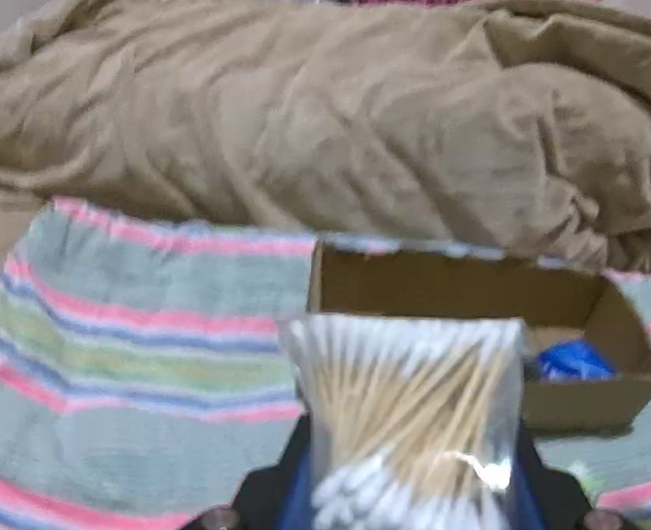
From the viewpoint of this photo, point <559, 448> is 0.290 m away.
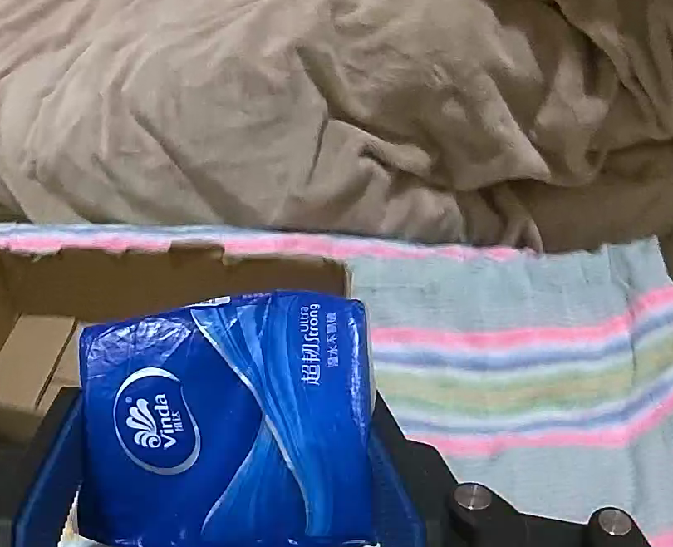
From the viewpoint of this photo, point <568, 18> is 0.335 m away.
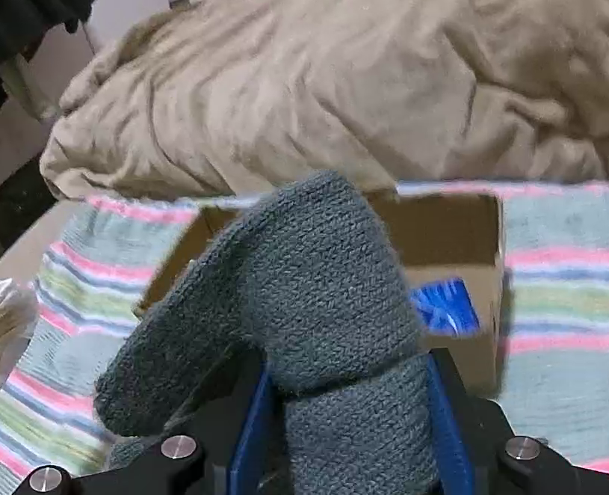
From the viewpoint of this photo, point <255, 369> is 0.108 m away.
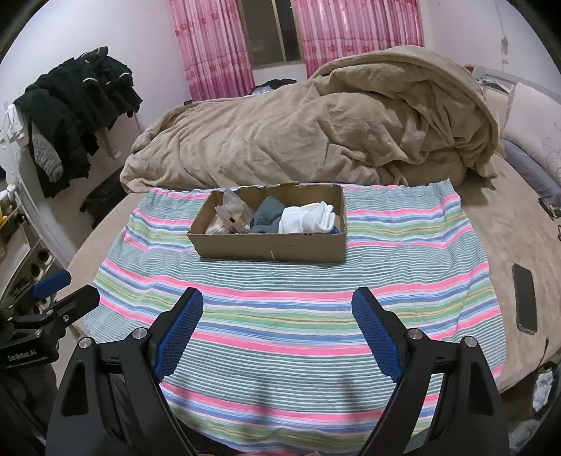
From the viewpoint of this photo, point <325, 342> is 0.236 m away.
